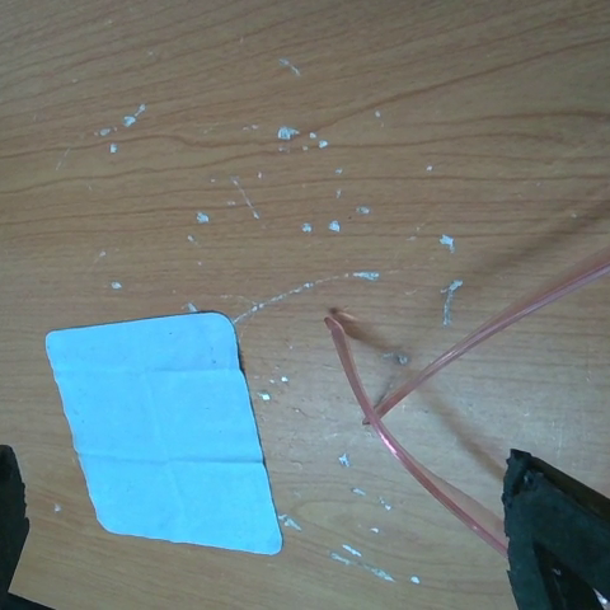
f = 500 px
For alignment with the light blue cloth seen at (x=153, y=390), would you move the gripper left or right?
It's left for the light blue cloth seen at (x=153, y=390).

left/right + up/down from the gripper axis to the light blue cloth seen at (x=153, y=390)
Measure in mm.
The alignment correction needed for the light blue cloth seen at (x=153, y=390) in the gripper's frame is 62mm to the left and 98mm down.

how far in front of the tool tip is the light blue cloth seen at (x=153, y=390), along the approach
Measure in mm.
The light blue cloth seen at (x=153, y=390) is 151mm ahead.

